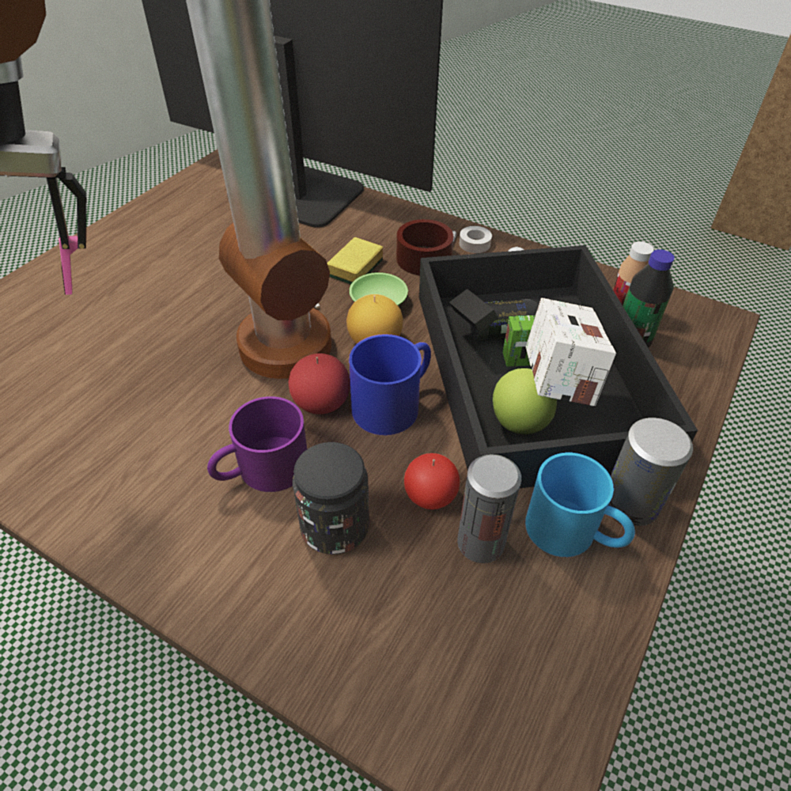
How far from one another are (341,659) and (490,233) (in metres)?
0.761

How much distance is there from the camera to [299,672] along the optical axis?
2.146 ft

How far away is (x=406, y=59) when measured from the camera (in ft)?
3.251

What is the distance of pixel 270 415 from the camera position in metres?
0.823

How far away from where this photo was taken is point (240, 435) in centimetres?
80.7

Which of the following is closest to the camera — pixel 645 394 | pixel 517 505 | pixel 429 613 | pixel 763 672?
pixel 429 613

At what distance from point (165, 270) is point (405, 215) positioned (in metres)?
0.434

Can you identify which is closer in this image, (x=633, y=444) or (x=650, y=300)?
(x=633, y=444)

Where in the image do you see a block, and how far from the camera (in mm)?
(474, 310), 922 mm

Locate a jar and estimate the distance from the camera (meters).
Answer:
(331, 497), 0.665 meters

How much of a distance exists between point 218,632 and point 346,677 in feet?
0.460

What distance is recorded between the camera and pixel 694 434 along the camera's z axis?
78.1 centimetres

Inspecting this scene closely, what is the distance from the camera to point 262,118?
0.690 metres

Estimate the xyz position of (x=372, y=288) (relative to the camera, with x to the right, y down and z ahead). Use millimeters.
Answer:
(-37, -171, 1062)

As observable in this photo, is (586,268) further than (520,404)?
Yes

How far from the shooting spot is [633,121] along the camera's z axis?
332.4cm

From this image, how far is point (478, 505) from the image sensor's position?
0.660m

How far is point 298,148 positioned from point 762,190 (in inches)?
80.25

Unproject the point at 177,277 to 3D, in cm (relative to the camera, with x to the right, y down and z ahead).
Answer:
(-35.5, -19.3, 108.7)
